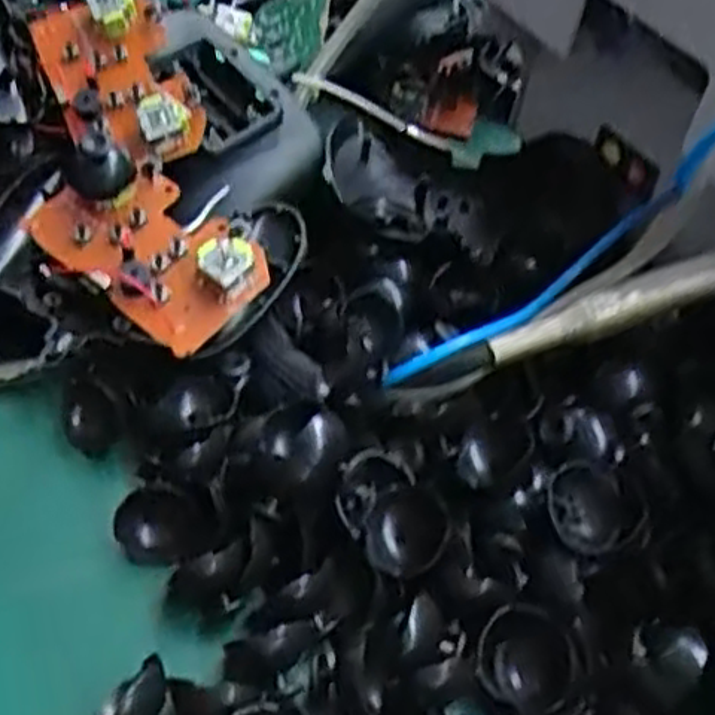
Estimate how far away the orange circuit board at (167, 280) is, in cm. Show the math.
Opposite edges: (63, 186), (232, 318)
Real size ≈ 8.4 cm
Size in the image = √((232 - 63)² + (318 - 186)²) = 214 px
Focal length ≈ 980 px
Distance from the camera = focal length × real size / size in the image = 980 × 8.4 / 214 = 38.5 cm
